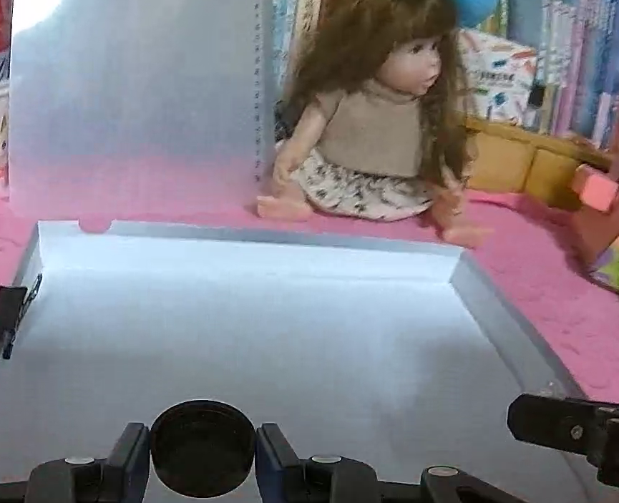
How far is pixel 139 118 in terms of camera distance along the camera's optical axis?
0.413m

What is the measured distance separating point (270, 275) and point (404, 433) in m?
0.141

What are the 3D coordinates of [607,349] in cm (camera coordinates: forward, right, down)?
(39.6, 25.6, 7.3)

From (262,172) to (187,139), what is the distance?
2.75 inches

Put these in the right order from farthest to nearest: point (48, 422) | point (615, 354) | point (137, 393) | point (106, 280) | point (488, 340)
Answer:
point (615, 354) > point (488, 340) > point (106, 280) > point (137, 393) > point (48, 422)

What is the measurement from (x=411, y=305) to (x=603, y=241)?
26.9 centimetres

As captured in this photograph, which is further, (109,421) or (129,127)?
(129,127)

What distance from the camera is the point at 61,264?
306mm

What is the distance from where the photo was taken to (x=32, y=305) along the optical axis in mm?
271

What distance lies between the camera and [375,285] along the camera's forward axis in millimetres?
374

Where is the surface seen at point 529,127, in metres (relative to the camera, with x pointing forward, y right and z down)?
(0.616, 0.278, -0.156)

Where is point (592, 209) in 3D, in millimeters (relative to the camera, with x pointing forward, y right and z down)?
(538, 319, -54)

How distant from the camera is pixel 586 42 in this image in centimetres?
61.1

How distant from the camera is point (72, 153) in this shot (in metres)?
0.388

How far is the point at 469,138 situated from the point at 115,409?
49.9 cm

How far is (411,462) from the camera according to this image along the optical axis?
246mm

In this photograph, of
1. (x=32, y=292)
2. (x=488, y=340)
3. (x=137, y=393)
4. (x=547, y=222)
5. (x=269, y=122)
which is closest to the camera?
(x=137, y=393)

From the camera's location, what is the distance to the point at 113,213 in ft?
1.309

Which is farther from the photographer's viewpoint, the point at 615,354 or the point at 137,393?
the point at 615,354

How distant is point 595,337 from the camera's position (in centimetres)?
40.7

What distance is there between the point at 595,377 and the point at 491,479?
0.547ft

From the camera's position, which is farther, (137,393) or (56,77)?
(56,77)

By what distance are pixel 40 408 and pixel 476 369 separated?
0.253 meters
